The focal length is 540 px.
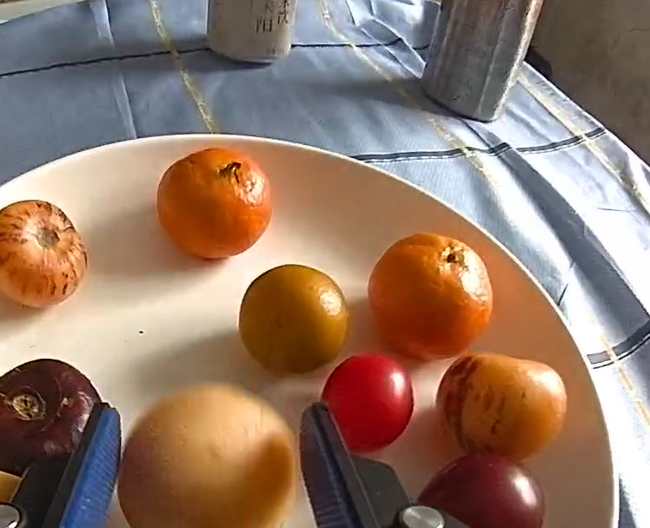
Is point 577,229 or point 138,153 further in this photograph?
point 577,229

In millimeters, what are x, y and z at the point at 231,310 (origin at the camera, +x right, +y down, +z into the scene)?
(-36, 18, 202)

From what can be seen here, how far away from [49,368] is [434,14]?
0.52m

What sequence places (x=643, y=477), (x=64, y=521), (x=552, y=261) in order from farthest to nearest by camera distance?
(x=552, y=261), (x=643, y=477), (x=64, y=521)

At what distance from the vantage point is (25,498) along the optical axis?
2.90 inches

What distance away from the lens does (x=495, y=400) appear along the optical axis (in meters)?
0.15

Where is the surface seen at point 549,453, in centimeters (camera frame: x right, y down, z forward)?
(8.3, 6.5, 17.1)

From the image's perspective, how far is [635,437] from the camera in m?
0.21

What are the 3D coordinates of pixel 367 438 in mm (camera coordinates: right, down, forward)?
(14, 53, 157)

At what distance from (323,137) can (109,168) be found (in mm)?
146

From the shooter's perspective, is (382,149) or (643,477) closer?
(643,477)

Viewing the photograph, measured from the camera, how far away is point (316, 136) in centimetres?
31.7

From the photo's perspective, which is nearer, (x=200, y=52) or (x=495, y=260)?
(x=495, y=260)

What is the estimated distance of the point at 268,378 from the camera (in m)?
0.18

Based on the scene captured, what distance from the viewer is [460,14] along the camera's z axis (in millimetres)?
347

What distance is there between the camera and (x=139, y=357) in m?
0.18

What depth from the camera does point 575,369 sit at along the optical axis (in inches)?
7.24

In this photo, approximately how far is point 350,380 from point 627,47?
5.013ft

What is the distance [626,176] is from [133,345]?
0.37 meters

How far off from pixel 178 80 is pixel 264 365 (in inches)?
9.57

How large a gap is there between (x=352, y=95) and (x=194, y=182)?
0.679 ft

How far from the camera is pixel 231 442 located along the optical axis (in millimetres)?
108

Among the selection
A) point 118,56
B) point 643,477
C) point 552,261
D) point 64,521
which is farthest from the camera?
point 118,56
